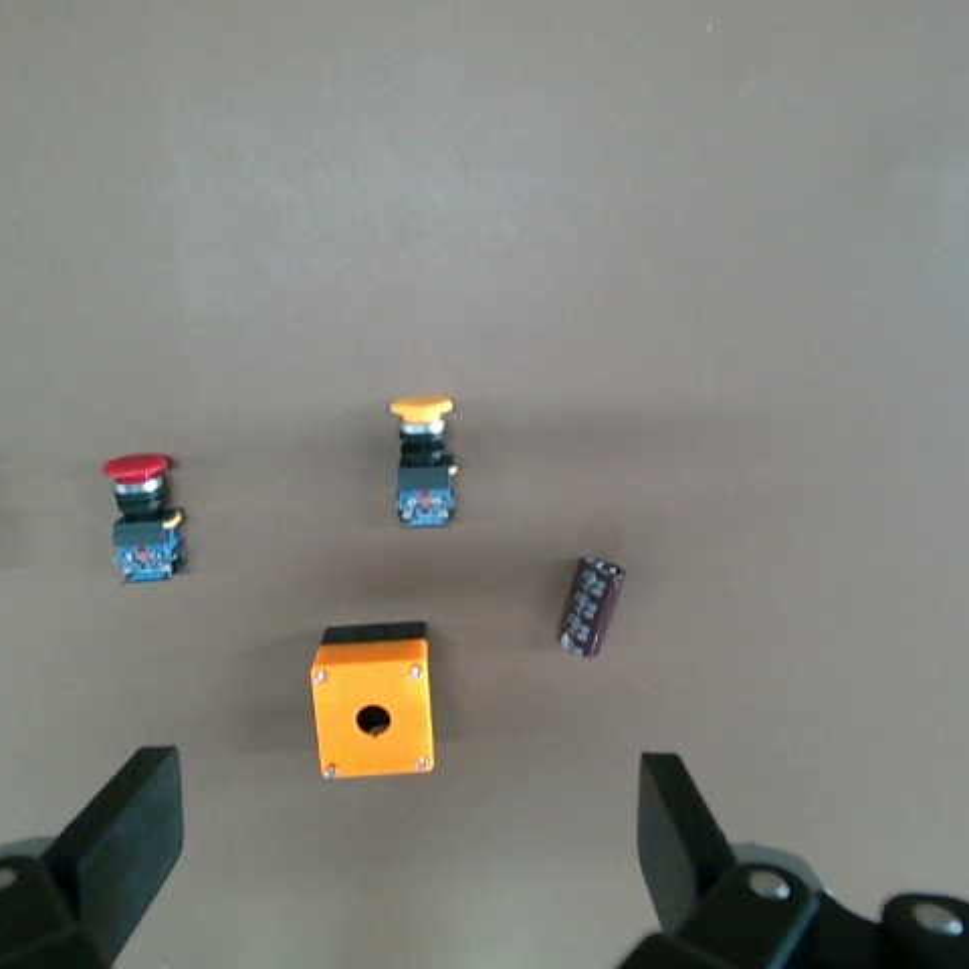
Prompt: Ignore everything else; how wide is the orange box? [millimeters] Format: JSON
Response: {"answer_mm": 73}

